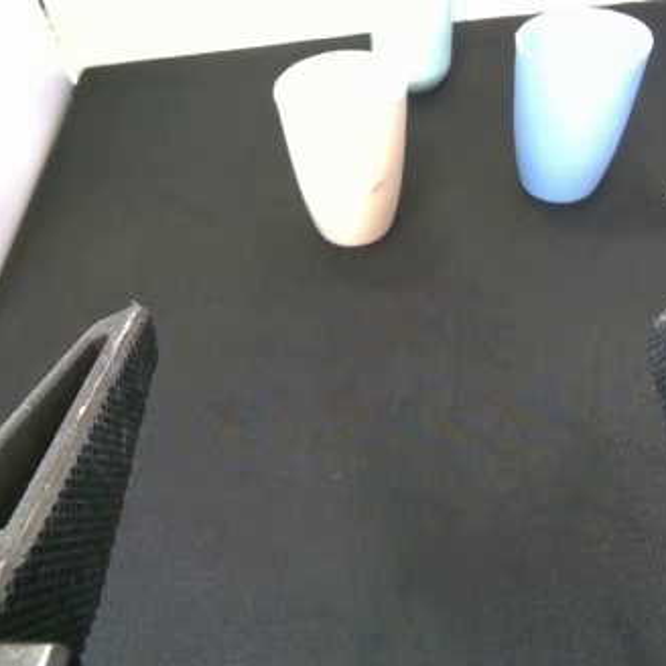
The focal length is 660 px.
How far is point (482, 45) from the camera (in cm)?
59.4
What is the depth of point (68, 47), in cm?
64.4
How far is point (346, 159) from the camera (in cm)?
38.0
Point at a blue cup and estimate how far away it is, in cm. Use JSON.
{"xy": [581, 47], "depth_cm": 41.9}
